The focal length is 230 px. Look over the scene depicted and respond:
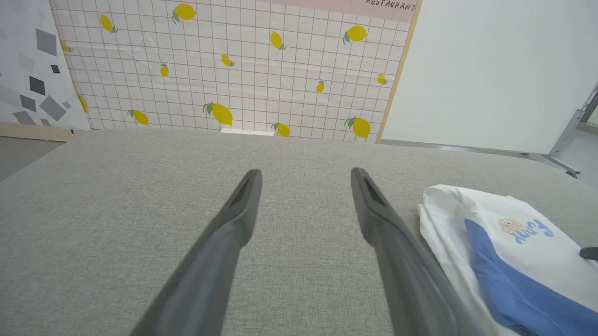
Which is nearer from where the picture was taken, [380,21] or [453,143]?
[380,21]

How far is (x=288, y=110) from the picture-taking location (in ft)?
3.125

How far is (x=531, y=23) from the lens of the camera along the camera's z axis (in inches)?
37.31

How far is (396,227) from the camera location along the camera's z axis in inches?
2.89

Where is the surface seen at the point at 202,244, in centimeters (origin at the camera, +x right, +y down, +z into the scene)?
(-2.9, 2.6, 6.9)

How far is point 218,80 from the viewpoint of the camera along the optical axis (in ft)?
2.891

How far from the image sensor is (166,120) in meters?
0.967

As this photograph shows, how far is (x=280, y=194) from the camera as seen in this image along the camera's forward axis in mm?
298

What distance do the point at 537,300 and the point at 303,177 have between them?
26.6cm

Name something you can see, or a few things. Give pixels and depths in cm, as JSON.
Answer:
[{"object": "garment", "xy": [498, 242], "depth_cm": 21.9}, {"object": "lemon-patterned wall panel", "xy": [224, 70], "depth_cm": 86.3}]

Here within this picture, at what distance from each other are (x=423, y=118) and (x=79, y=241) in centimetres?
132.7

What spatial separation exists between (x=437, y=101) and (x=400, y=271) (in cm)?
129.9

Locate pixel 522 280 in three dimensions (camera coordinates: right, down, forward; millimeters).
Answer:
(198, 107, 189)

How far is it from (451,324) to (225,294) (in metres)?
0.059

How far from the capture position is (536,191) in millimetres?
385

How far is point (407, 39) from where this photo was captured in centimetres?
82.2

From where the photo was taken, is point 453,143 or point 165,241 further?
point 453,143

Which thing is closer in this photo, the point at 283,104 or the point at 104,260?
the point at 104,260
